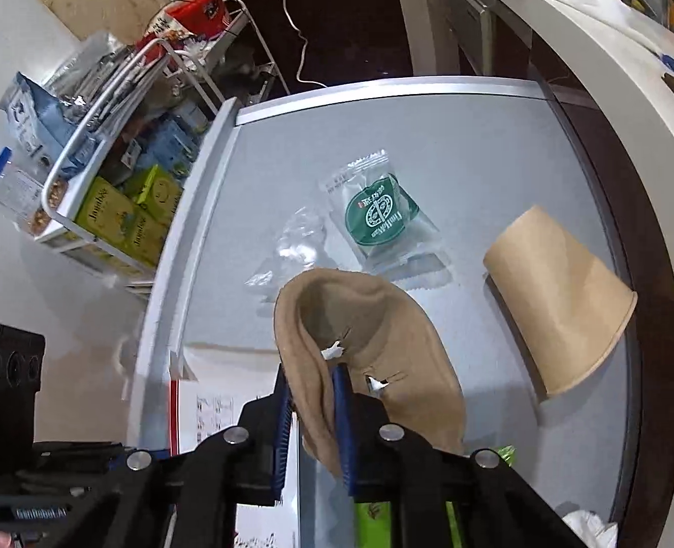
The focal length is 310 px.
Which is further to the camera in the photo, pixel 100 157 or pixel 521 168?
pixel 100 157

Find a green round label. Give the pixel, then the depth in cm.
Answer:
(379, 213), 18.6 cm

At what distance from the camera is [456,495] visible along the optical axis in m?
0.059

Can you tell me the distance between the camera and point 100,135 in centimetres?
39.5

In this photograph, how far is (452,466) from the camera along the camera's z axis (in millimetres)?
67

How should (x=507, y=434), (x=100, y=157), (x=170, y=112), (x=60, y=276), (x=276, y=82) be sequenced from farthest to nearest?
(x=276, y=82)
(x=170, y=112)
(x=60, y=276)
(x=100, y=157)
(x=507, y=434)

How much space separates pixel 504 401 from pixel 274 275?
17.9cm

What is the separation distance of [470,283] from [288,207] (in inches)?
6.00

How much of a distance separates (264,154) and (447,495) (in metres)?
0.304

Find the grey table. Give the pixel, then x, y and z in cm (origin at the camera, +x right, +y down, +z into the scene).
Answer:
(506,172), at (13.4, -8.2, 21.3)

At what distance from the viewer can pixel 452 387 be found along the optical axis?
4.84 inches

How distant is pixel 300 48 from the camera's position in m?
0.956

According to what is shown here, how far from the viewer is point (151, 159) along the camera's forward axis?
554mm

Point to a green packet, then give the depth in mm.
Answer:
(371,543), 127 mm

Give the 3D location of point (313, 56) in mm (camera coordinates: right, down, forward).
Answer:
(-74, -860, 1013)

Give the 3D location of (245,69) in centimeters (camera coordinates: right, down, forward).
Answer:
(-28.9, -69.8, 86.0)

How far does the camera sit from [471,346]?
0.567 feet

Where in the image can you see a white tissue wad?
[592, 533]

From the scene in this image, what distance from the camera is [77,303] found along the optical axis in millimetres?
498

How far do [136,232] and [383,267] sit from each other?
497mm

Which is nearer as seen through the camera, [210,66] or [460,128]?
[460,128]

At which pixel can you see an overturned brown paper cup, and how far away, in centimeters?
(562, 304), 12.6 centimeters
